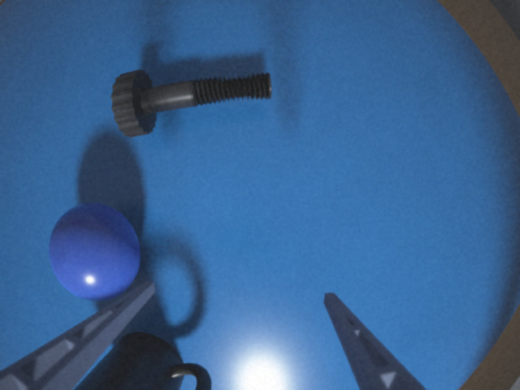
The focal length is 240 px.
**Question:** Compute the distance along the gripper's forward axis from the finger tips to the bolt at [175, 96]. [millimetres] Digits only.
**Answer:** 52

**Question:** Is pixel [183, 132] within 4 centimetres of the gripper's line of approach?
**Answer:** no

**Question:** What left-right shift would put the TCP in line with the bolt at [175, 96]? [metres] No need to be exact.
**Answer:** left by 0.05

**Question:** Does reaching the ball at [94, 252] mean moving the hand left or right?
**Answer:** left

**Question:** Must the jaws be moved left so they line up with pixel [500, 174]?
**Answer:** no

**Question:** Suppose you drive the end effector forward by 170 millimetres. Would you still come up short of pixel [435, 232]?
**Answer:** no

